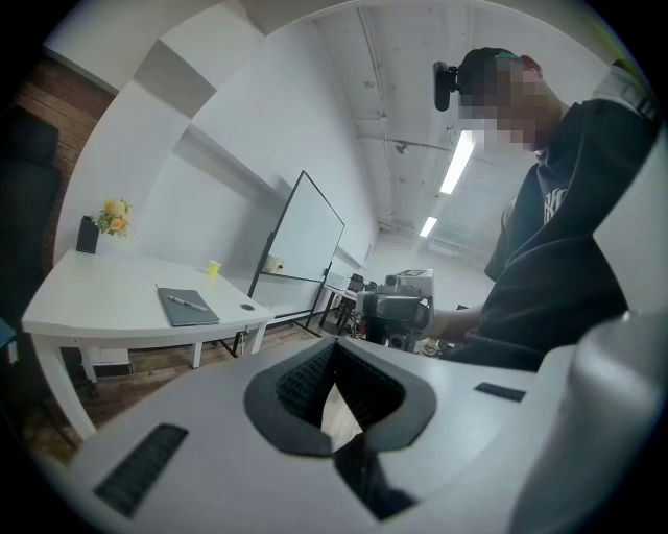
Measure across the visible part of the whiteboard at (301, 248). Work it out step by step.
True size ≈ 85.6 cm
Edge pixels: (289, 277), (323, 197)
Apparent size = √((323 − 289)² + (277 − 197)²) = 87 px
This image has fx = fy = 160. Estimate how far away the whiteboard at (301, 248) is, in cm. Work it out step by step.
Distance from the camera = focal length × true size / apparent size = 160 × 85.6 / 87 = 157.4 cm
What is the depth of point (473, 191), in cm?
219.3
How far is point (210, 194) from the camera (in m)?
0.829
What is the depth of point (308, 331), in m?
2.153
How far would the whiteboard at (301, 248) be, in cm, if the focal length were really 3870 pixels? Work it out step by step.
Distance from the camera = focal length × true size / apparent size = 3870 × 85.6 / 87 = 3807.7 cm
